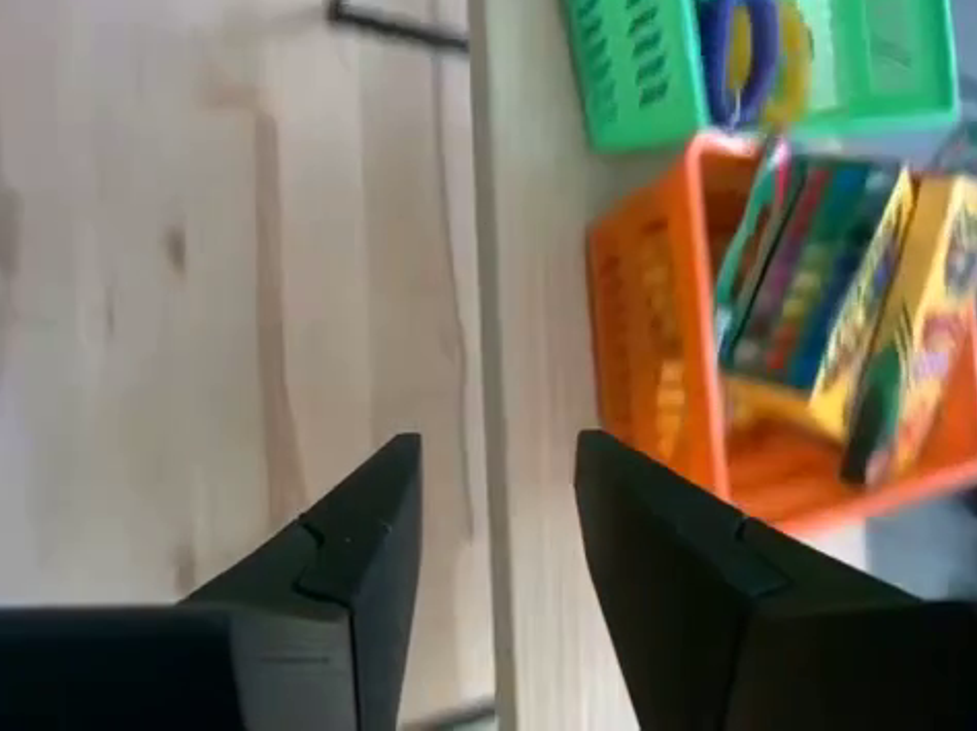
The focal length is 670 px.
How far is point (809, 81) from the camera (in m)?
0.284
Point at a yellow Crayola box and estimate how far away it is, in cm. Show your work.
Location: (928, 318)
Edge pixels: (881, 478), (965, 178)
Size in the image = √((965 - 881)² + (478 - 178)²) = 312 px
Physical size ≈ 9.4 cm
Distance from the camera = focal length × physical size / size in the image = 670 × 9.4 / 312 = 20.2 cm
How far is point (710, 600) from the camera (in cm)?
6.4
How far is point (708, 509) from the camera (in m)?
0.077
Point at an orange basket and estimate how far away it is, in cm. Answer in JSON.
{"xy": [767, 466], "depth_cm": 20.2}
